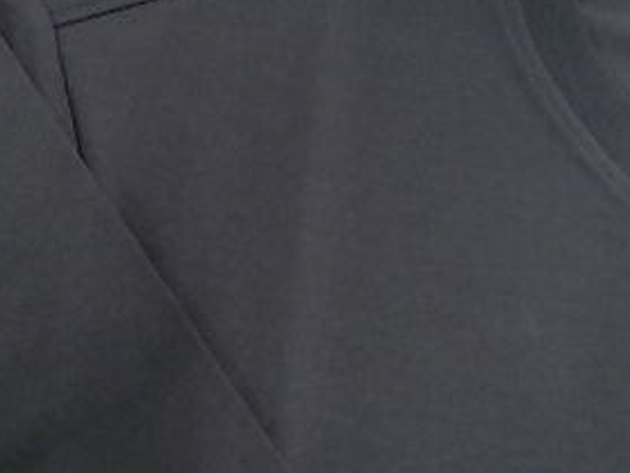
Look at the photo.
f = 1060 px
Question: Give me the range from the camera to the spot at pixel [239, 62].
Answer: 270mm, roughly.

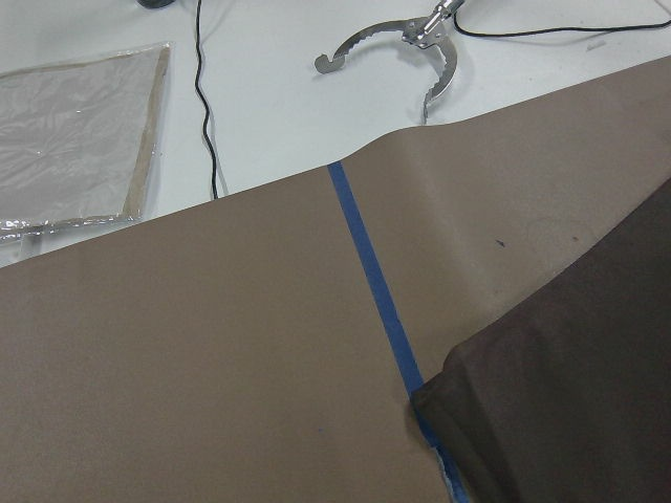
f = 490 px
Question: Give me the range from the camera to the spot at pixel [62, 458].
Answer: 275mm, roughly.

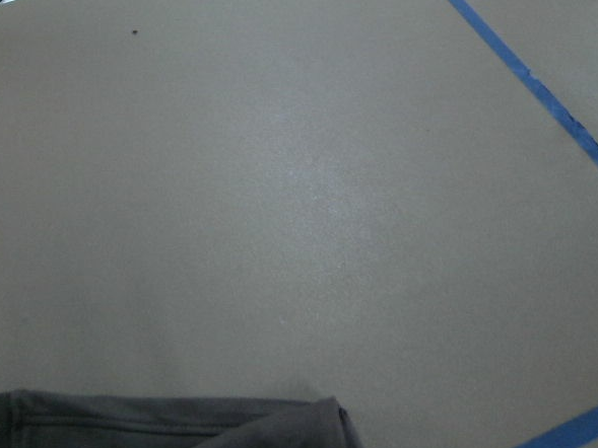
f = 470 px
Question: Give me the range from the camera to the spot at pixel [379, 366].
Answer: 211mm, roughly.

